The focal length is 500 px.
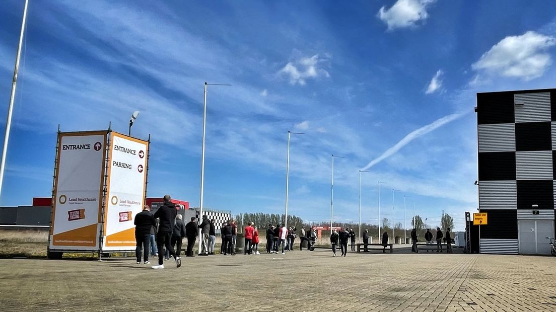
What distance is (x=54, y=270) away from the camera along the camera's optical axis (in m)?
12.1

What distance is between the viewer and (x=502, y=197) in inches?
1390

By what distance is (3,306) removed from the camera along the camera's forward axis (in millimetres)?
6820

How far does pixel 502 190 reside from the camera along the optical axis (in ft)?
116

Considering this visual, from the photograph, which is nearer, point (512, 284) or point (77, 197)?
point (512, 284)

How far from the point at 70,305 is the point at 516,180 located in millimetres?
34469

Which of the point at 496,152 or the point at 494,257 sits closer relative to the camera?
the point at 494,257

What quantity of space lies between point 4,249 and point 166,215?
1347 cm

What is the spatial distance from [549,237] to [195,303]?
33489 mm

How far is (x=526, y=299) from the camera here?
9.08m

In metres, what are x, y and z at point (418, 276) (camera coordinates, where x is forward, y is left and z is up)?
(14.14, -3.99, -3.42)

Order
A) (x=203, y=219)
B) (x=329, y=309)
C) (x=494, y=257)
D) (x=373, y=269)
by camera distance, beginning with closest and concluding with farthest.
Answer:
(x=329, y=309), (x=373, y=269), (x=203, y=219), (x=494, y=257)

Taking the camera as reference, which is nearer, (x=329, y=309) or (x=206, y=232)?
(x=329, y=309)

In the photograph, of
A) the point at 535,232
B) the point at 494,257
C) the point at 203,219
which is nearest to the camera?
the point at 203,219

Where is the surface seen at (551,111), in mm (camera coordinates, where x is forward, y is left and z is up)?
(35156, -19360, 3117)

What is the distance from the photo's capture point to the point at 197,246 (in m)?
35.8

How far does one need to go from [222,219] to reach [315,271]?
35363 mm

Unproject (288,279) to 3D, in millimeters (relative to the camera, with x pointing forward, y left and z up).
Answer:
(11836, -246, -2944)

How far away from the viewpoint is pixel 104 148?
1702 cm

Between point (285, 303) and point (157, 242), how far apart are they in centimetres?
656

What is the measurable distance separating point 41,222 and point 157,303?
62.3 meters

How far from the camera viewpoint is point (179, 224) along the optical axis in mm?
19188

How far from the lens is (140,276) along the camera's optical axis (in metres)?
11.5
